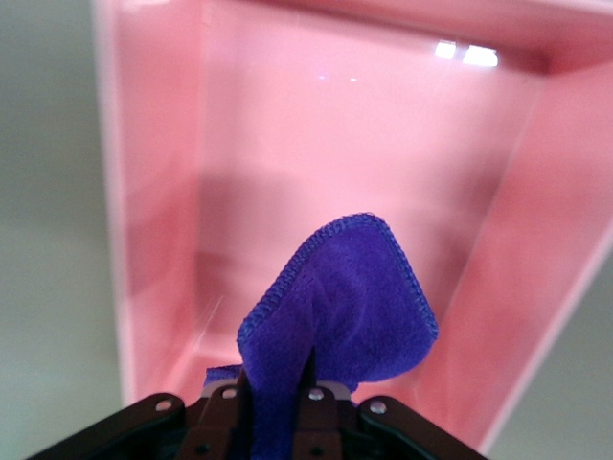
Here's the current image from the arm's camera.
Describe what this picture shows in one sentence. A black gripper holds a bluish-purple cloth over an empty-looking pink bin on a plain greenish-grey surface.
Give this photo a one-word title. Gripped
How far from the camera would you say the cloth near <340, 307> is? 14.6 cm
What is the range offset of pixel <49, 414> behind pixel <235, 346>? 6.4 cm
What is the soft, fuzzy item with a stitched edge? A purple cloth
